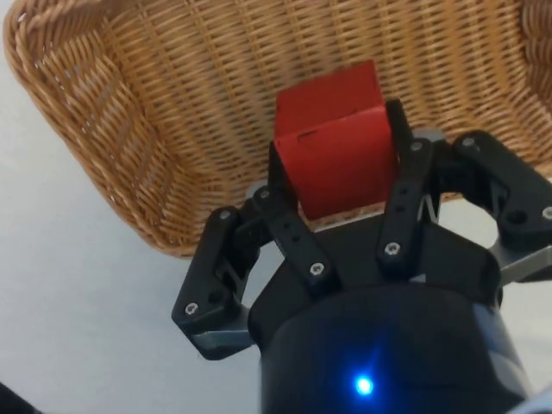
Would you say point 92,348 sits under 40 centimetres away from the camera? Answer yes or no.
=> no
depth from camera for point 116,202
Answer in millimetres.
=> 341
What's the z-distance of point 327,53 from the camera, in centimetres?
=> 32.8
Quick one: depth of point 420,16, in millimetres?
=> 314
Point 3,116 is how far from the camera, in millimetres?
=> 370
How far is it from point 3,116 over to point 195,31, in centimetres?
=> 15.7
